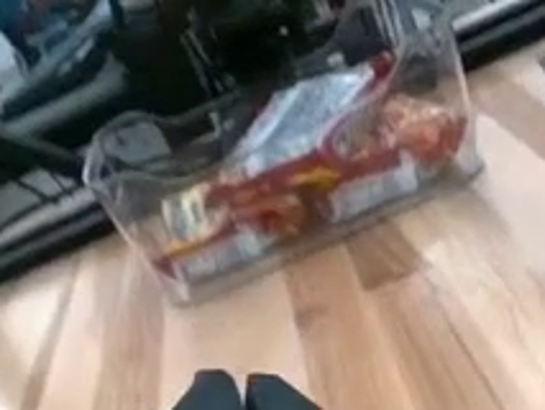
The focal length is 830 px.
- how far is it the surface at (60,329) to the surface at (49,383)
[centimeters] Number only.
= 8.0
- Which is at a greater distance from the camera, the surface at (323,316) or the surface at (121,16)?
= surface at (121,16)
- What distance separates the surface at (49,383) from the camera (centimeters)? Number only.
= 54.8
- What depth would a depth sensor at the camera report for the surface at (60,329) (centimeters)? Number only.
= 62.2
- Is the surface at (482,295) more remote from the camera than the surface at (336,262)? True or false?
= false
- Could you estimate how far the surface at (446,308) is from the camera (centimeters)? Number only.
= 43.6
- Can you measure the surface at (446,308) to the surface at (121,16) (centimeters)? Number only.
= 29.9
